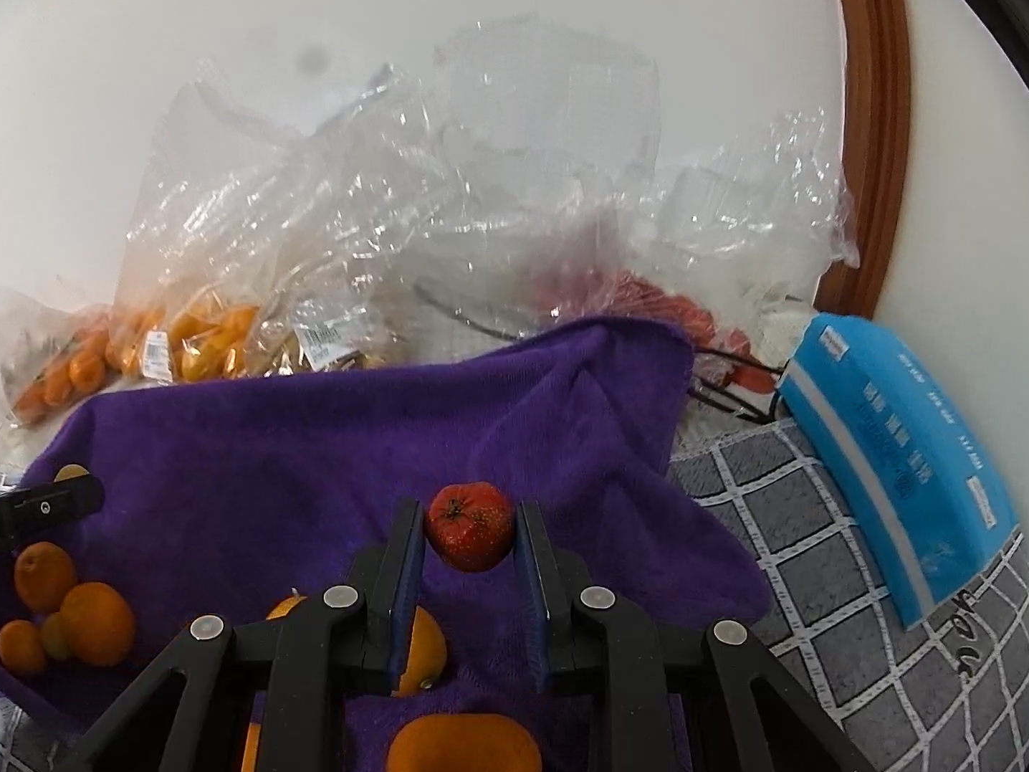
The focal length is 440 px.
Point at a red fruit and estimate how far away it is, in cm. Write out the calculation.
Location: (469, 536)
Edges: (469, 483), (469, 573)
Apparent size = 573 - 483 = 90 px
Real size ≈ 2.4 cm
Distance = focal length × real size / apparent size = 440 × 2.4 / 90 = 11.7 cm
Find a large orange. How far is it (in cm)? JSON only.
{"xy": [464, 770], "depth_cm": 8.1}
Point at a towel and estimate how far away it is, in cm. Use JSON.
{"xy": [317, 458], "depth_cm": 21.6}
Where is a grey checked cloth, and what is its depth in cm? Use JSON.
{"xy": [819, 558], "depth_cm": 13.5}
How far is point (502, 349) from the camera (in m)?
0.239
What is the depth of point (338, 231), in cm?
24.2
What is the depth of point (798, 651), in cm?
11.3
